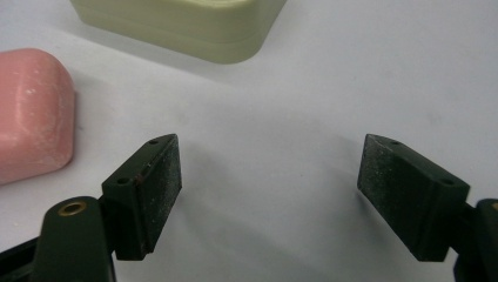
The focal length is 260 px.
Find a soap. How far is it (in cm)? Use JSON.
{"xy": [28, 112], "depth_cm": 9.5}
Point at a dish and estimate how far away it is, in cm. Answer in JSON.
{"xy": [182, 24], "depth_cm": 12.6}
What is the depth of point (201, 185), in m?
0.108
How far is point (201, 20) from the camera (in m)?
0.120
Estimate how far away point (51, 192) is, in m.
0.107
